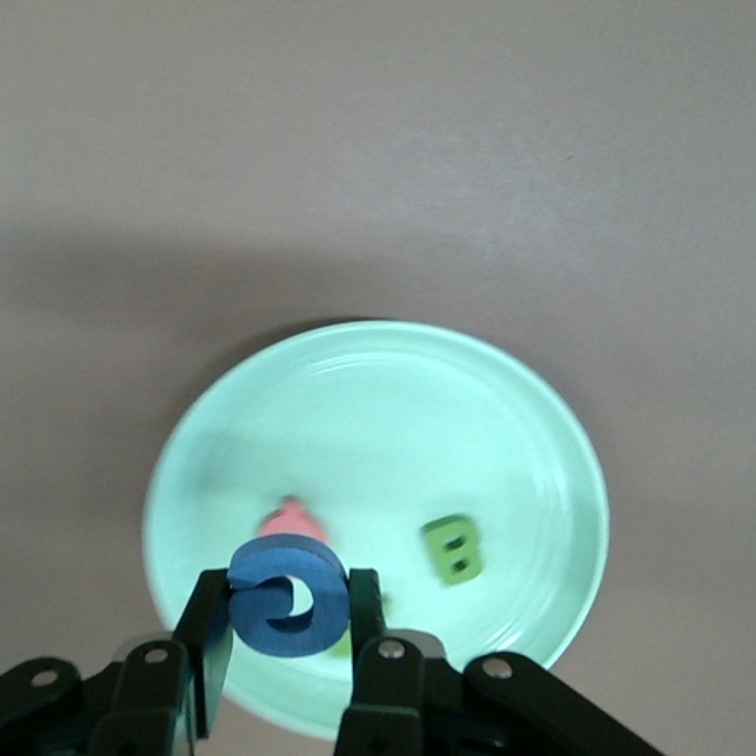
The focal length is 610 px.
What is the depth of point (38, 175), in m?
0.251
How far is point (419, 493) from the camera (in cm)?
27.9
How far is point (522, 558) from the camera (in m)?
0.282
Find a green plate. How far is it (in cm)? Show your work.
Position in the image: (399, 426)
Edges: (161, 455), (607, 521)
Apparent size = √((607 − 161)² + (521 − 455)²) = 451 px
Physical size ≈ 18.8 cm
Distance from the camera = focal length × physical size / apparent size = 610 × 18.8 / 451 = 25.4 cm
